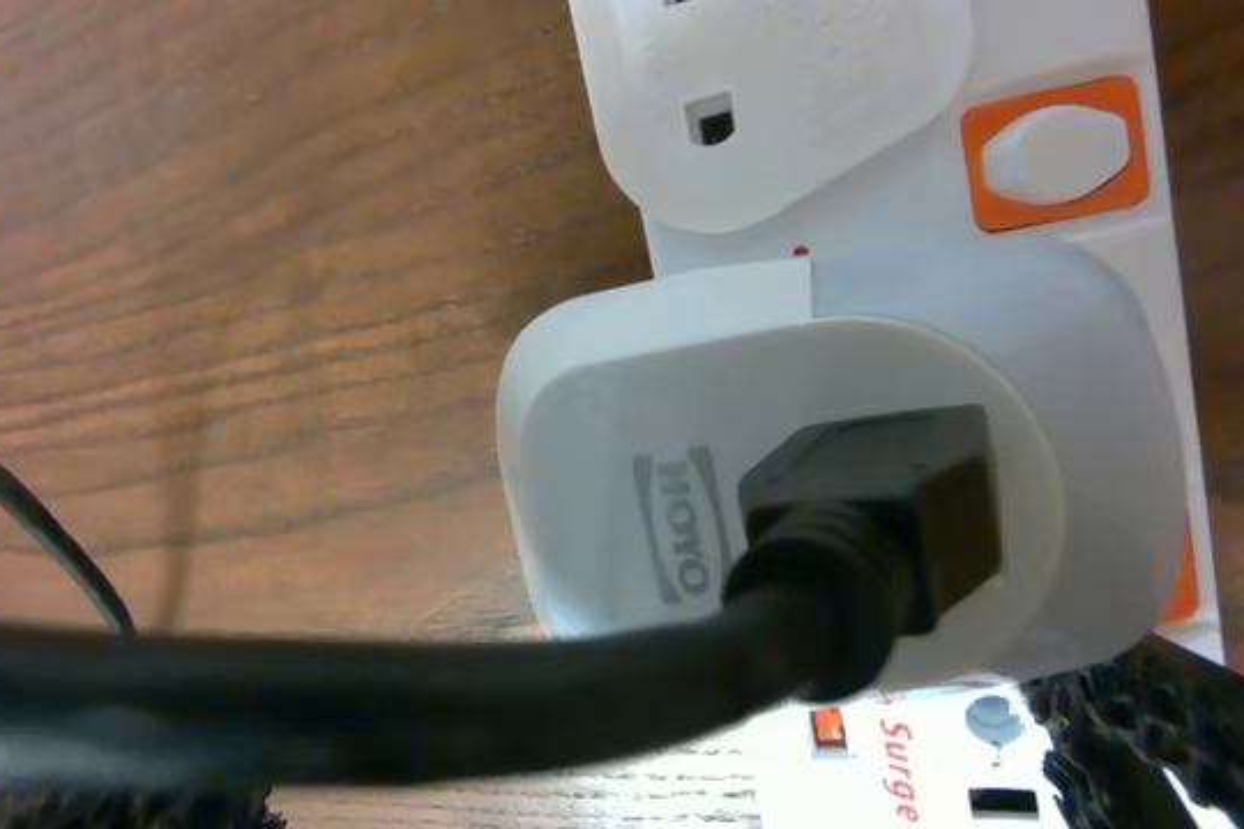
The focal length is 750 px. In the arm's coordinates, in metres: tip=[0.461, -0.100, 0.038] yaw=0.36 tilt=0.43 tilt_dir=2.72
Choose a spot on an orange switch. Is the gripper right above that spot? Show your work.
Orange switch: pixel (1058, 150)
Going straight down, the gripper lands at: (704, 565)
Error right in the image ≈ 0.049 m
Error up in the image ≈ 0.067 m
Image right, in the arm's axes = (cos(yaw), sin(yaw)) = (cos(0.36), sin(0.36)) = (0.936, 0.352)
Image up, in the arm's axes = (-sin(yaw), cos(yaw)) = (-0.352, 0.936)
Move = error right × image right + error up × image up = 0.049 × (0.936, 0.352) + 0.067 × (-0.352, 0.936) = (0.022, 0.080) m
Target = tip + move = (0.461, -0.100) + (0.022, 0.080) = (0.483, -0.020) m
Length of the move = √(0.022² + 0.080²) = 0.083 m
Lined up (within 0.02 m)? 0.083 ≥ 0.02, so no
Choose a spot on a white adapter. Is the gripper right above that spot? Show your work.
White adapter: pixel (689, 381)
Going straight down, the gripper lands at: (704, 565)
Error right in the image ≈ 0.011 m
Error up in the image ≈ 0.041 m
Image right, in the arm's axes = (cos(yaw), sin(yaw)) = (cos(0.36), sin(0.36)) = (0.936, 0.352)
Image up, in the arm's axes = (-sin(yaw), cos(yaw)) = (-0.352, 0.936)
Move = error right × image right + error up × image up = 0.011 × (0.936, 0.352) + 0.041 × (-0.352, 0.936) = (-0.004, 0.042) m
Target = tip + move = (0.461, -0.100) + (-0.004, 0.042) = (0.457, -0.058) m
Length of the move = √((-0.004)² + 0.042²) = 0.042 m
Lined up (within 0.02 m)? 0.042 ≥ 0.02, so no
